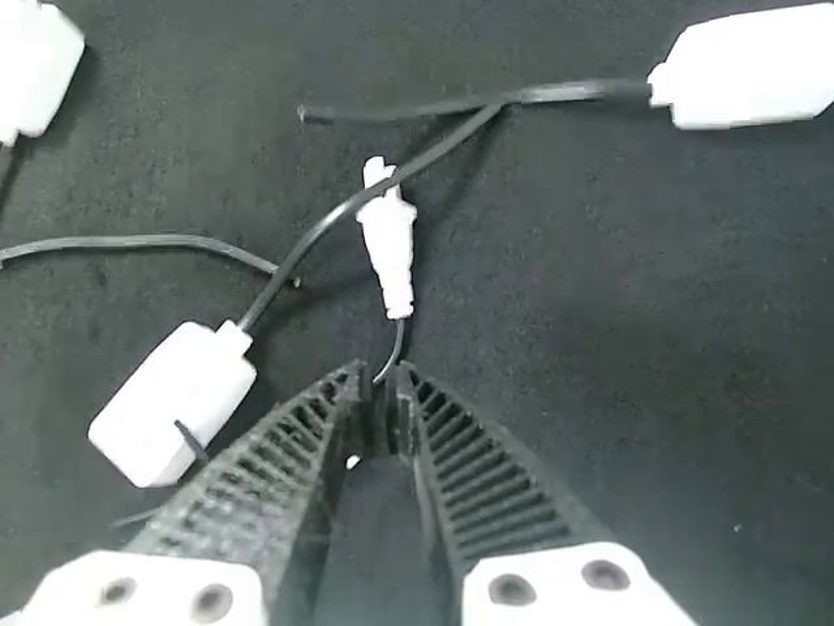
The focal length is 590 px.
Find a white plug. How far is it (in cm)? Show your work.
Location: (196, 378)
Endpoints: (120, 468), (237, 329)
Size in pixels = sqrt((237 - 120)**2 + (468 - 329)**2) = 182 px
Real size ~ 5.6 cm
Depth = focal length * real size / size in pixels = 590 * 5.6 / 182 = 18.2 cm
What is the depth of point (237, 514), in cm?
9.1
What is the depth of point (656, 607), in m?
0.074
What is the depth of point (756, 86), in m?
0.187
